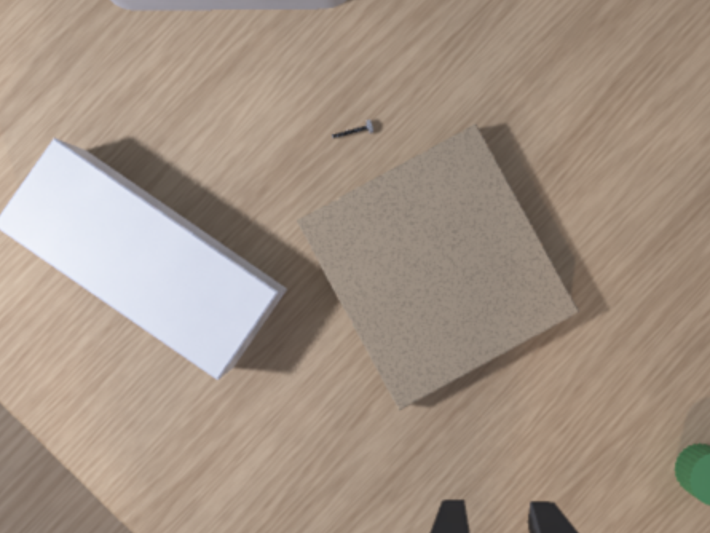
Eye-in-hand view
the box at pixel <437, 267> / point <313, 361> distance: 81 millimeters
depth of the cap at pixel <709, 474>: 406 millimeters
measured depth of the box at pixel <437, 267>: 407 millimeters
point <369, 228> depth estimate: 408 millimeters
the bolt at pixel <356, 130> observed depth: 424 millimeters
camera range to point <313, 361>: 430 millimeters
camera depth of the block at pixel <141, 257>: 387 millimeters
point <171, 308> distance from lens: 387 millimeters
